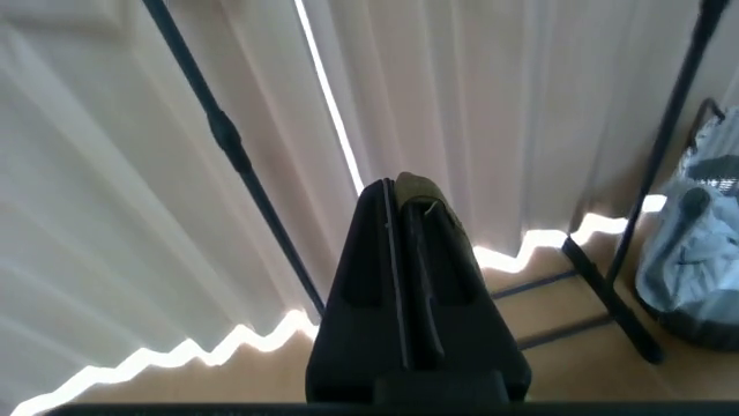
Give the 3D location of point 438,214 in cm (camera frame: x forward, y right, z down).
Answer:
(10.3, 2.0, 0.2)

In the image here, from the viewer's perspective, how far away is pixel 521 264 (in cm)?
116.6

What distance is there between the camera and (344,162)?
0.804 m

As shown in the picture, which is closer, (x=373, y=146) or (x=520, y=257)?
(x=373, y=146)

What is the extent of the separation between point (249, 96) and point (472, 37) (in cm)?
43.2

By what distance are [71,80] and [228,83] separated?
0.752 feet

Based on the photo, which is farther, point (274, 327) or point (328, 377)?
point (274, 327)

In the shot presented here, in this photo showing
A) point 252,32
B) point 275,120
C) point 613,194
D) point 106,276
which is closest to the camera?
point 252,32

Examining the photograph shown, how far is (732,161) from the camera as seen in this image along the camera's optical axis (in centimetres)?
90.9

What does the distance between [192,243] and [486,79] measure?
2.403ft

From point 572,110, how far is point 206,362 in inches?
50.14

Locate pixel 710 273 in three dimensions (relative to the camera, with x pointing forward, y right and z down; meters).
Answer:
(0.633, 0.591, 0.117)

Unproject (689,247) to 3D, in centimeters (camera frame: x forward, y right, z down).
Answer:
(62.7, 55.0, 7.3)

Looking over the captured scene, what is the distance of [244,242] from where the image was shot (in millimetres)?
951

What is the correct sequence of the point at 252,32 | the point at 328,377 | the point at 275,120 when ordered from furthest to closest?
1. the point at 275,120
2. the point at 252,32
3. the point at 328,377

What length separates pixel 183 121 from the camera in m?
0.702

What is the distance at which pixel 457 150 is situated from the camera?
0.867 m

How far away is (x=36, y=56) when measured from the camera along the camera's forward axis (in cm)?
55.2

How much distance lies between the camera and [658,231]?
0.657m

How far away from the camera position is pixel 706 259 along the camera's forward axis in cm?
62.6

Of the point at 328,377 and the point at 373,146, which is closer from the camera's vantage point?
the point at 328,377

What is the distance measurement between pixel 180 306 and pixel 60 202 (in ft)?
1.418

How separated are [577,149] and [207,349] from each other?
122.8 centimetres
